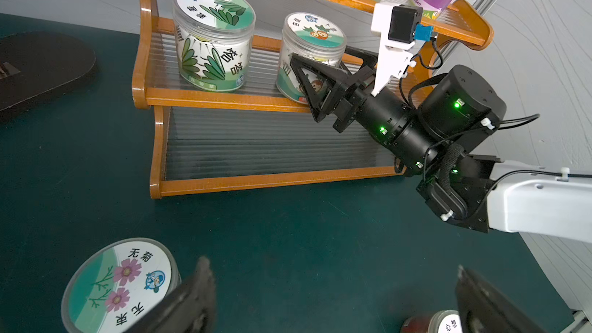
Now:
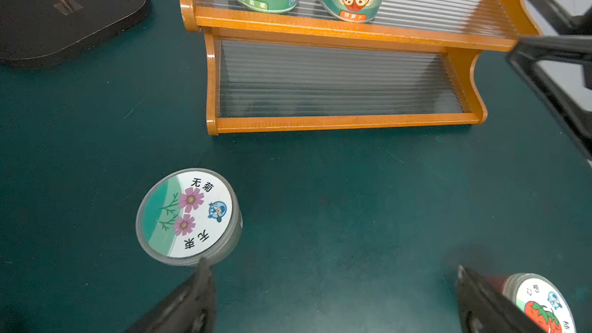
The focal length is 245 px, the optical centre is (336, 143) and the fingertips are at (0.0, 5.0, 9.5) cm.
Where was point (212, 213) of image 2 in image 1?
[149, 283]
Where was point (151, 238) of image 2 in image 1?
[78, 318]
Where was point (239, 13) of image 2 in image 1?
[189, 93]
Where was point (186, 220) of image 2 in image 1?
[119, 294]
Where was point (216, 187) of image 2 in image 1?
[155, 256]
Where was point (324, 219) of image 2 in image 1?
[268, 276]
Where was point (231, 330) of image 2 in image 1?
out of view
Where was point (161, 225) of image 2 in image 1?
[91, 302]
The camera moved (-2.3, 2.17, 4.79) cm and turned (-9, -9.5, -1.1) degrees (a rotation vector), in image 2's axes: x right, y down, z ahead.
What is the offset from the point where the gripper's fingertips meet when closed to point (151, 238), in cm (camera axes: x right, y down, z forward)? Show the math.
Same point in image 1: (78, 318)
Lens distortion: small, but non-square pixels can throw off triangulation
Estimated depth: about 21.2 cm
Right of the camera: about -16.1 cm
Down from the camera: about 7.8 cm
From the fingertips = (right, down, depth) - fingertips = (-16.1, 7.8, 21.2) - (0.0, 5.0, 9.5) = (-16.1, 2.8, 11.7) cm
Between the fingers? no
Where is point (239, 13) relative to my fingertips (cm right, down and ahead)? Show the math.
Same point in image 1: (189, 93)
Lens distortion: small, but non-square pixels can throw off triangulation
Estimated depth: about 25.4 cm
Right of the camera: about -10.1 cm
Down from the camera: about -12.6 cm
From the fingertips = (right, down, depth) - fingertips = (-10.1, -12.6, 25.4) - (0.0, 5.0, 9.5) = (-10.1, -17.6, 15.9) cm
Between the fingers? no
